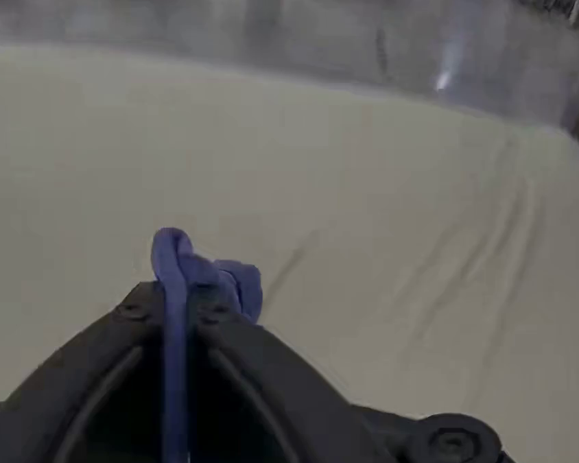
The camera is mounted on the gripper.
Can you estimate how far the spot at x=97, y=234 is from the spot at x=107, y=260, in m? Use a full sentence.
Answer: As the crow flies, the spot at x=107, y=260 to the spot at x=97, y=234 is 0.06 m.
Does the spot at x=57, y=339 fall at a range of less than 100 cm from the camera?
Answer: yep
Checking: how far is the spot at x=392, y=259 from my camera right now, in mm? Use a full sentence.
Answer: From where the picture was taken, the spot at x=392, y=259 is about 661 mm away.
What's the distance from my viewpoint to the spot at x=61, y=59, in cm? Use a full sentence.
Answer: The distance from the camera to the spot at x=61, y=59 is 93 cm.
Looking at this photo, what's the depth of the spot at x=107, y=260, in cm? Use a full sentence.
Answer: The spot at x=107, y=260 appears at a camera distance of 56 cm.
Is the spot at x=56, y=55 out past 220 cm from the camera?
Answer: nope
